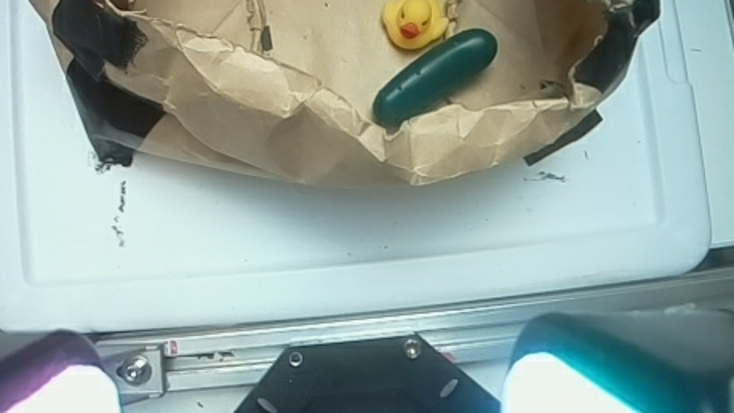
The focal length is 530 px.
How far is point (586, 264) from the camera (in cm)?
27.7
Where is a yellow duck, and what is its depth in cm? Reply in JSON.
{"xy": [411, 21], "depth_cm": 27.5}
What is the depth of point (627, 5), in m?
0.185
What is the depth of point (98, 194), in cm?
29.2
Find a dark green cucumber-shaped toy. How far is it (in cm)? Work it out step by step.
Position in the image: (458, 58)
Opposite edges: (420, 58), (447, 96)
Apparent span = √((447 − 420)² + (96 − 58)²) = 47 px
Actual span ≈ 2.4 cm
Distance = focal length × actual span ÷ apparent span = 530 × 2.4 ÷ 47 = 27.1 cm
